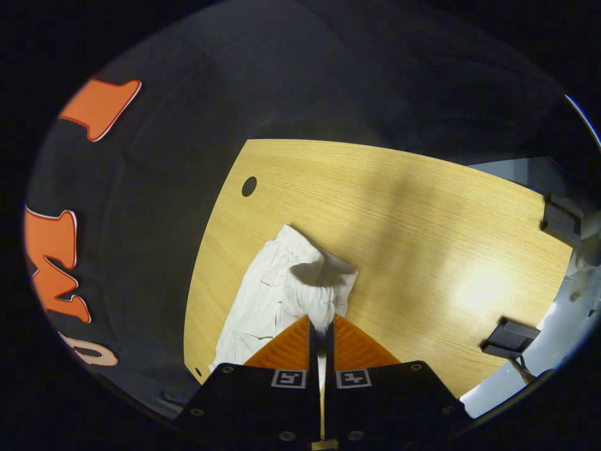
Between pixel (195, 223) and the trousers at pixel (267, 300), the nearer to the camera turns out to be the trousers at pixel (267, 300).
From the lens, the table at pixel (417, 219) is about 0.233 metres away.
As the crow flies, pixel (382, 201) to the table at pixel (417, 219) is 0.059 metres.
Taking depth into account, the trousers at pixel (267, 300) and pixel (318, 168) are 0.293 metres apart.
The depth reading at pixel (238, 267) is 0.424 metres.
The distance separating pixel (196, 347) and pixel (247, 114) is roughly 0.883 metres.
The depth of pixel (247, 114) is 0.502 metres.
